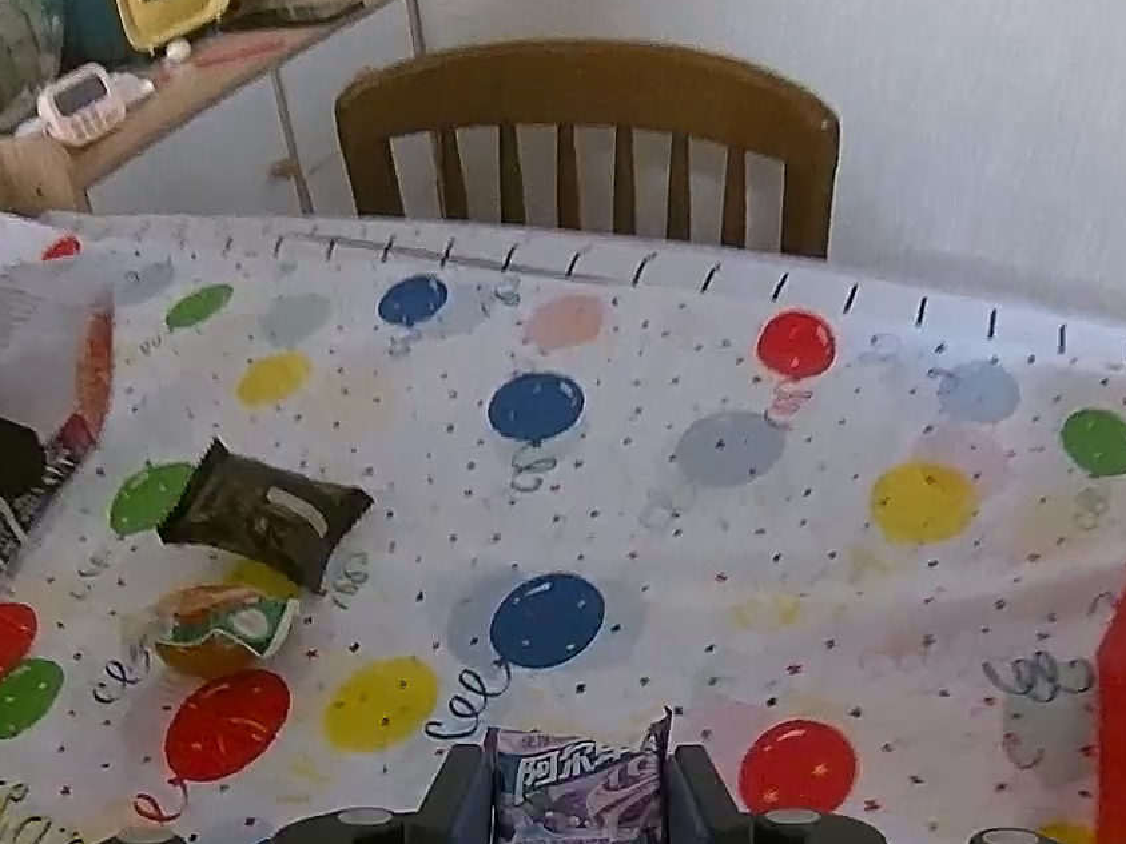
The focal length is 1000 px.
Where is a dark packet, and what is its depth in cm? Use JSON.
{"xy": [266, 512], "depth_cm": 37.6}
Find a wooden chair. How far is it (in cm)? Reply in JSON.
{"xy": [592, 88], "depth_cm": 77.9}
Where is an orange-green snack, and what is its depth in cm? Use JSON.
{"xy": [222, 628], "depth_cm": 32.5}
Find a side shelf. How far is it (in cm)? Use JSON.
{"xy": [226, 114], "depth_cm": 84.3}
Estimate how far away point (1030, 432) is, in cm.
41.2
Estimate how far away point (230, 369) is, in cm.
50.1
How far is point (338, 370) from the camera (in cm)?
49.0
